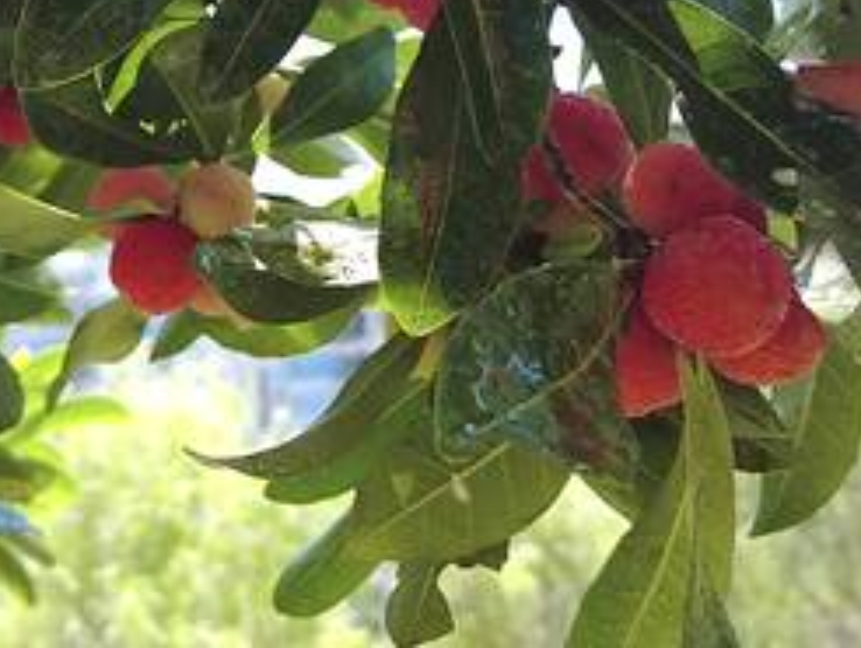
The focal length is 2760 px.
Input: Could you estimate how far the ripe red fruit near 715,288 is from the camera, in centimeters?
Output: 44.0 cm
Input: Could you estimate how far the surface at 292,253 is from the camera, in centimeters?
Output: 50.9 cm
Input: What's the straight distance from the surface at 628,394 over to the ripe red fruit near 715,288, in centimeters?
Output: 3.5 cm
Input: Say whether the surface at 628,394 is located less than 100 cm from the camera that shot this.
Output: Yep
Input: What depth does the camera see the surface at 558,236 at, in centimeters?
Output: 48.8 cm
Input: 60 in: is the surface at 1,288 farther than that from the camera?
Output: Nope
